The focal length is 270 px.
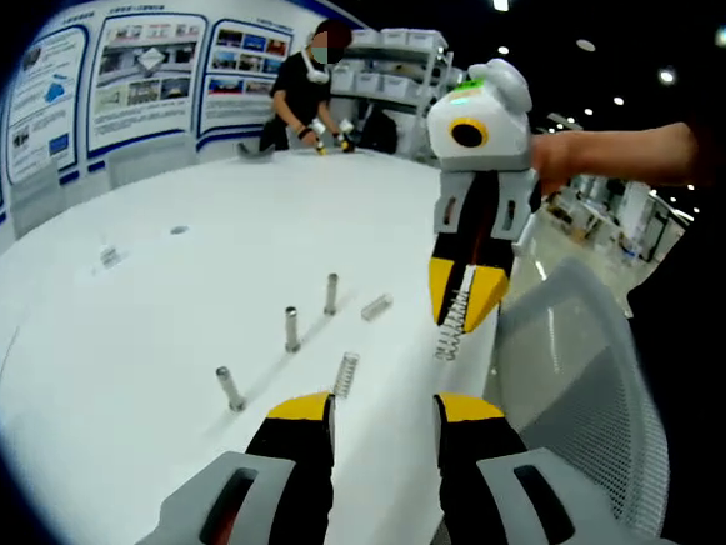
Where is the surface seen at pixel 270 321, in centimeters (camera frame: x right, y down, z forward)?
(-11.5, 6.1, 31.1)

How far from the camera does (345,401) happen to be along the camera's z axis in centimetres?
24.0

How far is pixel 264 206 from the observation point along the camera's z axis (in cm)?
60.7

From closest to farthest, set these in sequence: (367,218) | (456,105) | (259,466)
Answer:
(259,466) → (456,105) → (367,218)

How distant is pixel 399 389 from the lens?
26.2 cm

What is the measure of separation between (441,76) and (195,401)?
10.570 ft

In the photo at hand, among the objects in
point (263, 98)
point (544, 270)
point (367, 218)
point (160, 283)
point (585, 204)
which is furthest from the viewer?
point (585, 204)

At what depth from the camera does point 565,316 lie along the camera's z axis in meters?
0.276

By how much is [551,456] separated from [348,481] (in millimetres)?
188

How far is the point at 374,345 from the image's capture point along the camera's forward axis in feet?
1.019

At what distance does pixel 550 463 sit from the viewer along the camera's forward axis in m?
0.042

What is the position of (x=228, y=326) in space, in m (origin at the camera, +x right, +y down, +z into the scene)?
(-0.165, 0.066, 0.289)

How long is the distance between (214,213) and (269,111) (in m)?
2.367

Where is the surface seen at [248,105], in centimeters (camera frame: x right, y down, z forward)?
(-111.8, -157.3, 198.5)

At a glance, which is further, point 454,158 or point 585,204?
point 585,204

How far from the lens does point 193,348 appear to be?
0.819ft

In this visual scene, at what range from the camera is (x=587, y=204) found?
415.9cm

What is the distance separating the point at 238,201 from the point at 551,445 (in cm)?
75.8

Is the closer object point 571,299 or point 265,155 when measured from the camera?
point 571,299

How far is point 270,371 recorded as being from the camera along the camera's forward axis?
252 mm

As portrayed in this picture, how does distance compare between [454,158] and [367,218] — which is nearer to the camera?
[454,158]

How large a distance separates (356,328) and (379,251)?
21.5 centimetres

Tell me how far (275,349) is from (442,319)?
0.628 ft
